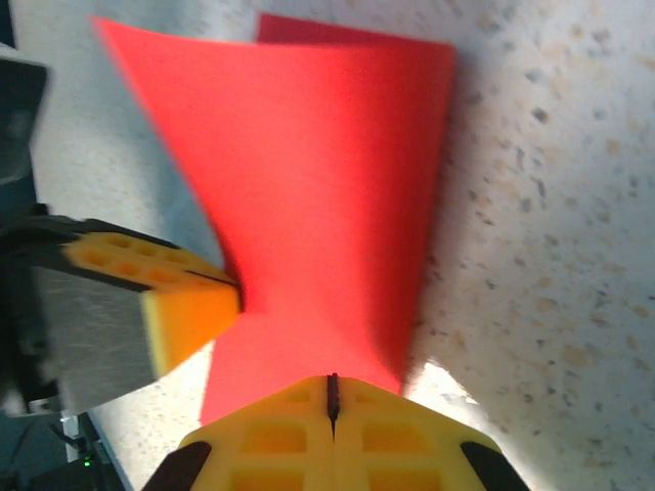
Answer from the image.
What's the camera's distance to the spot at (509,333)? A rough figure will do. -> 8 cm.
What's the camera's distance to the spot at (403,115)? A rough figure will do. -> 9 cm.
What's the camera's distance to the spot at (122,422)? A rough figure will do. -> 36 cm.
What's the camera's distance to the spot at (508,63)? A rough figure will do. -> 8 cm.
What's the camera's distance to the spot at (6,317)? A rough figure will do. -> 13 cm.
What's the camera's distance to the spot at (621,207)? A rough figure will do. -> 7 cm.
